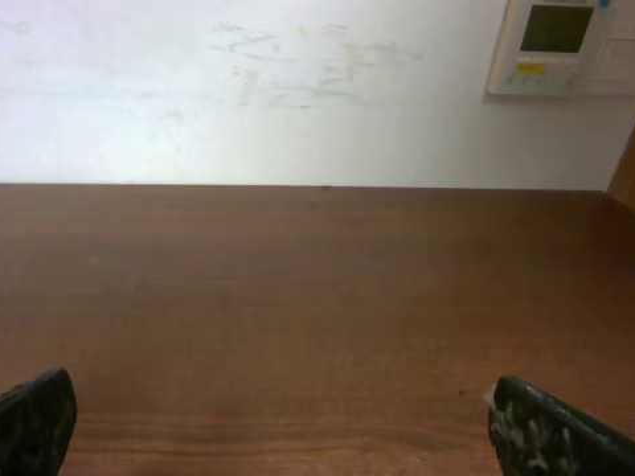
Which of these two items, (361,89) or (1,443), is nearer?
(1,443)

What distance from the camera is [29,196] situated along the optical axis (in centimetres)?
53.8

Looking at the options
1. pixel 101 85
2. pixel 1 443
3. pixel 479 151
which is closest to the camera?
pixel 1 443

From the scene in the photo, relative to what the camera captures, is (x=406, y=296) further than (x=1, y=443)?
Yes

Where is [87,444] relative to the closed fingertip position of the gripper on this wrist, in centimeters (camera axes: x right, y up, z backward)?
(-13.5, -9.4, -16.1)

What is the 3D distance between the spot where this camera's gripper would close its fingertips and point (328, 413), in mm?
218

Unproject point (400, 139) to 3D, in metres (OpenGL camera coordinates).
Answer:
(0.116, 0.140, -0.617)

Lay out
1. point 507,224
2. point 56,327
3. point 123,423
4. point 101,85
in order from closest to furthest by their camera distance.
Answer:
point 123,423
point 56,327
point 101,85
point 507,224

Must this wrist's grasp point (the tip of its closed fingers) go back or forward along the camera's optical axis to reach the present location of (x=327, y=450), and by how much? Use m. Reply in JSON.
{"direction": "forward", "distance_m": 0.176}

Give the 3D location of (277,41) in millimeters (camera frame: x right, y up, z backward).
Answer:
(-51, 245, -530)

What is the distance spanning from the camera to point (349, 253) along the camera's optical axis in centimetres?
48.0

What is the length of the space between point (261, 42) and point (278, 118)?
0.317 feet

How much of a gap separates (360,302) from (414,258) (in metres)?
0.107

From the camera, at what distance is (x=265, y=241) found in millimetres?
488

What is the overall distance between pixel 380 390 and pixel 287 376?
0.068 meters

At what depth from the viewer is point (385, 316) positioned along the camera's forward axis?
0.391 m

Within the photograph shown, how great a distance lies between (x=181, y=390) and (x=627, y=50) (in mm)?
676

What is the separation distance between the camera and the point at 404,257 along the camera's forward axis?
18.94 inches

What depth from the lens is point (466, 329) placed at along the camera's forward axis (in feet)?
1.263

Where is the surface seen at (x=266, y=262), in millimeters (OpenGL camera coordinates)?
(-54, -26, -450)

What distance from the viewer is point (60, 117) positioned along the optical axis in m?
0.537

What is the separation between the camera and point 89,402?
28.2 centimetres

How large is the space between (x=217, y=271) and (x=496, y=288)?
28.0 centimetres

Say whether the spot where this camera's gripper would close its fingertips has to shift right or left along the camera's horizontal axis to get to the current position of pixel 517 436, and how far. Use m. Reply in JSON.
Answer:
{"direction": "right", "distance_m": 0.047}

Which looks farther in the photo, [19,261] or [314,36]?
[314,36]

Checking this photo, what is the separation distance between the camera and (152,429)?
27.0 centimetres

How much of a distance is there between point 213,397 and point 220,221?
265 millimetres
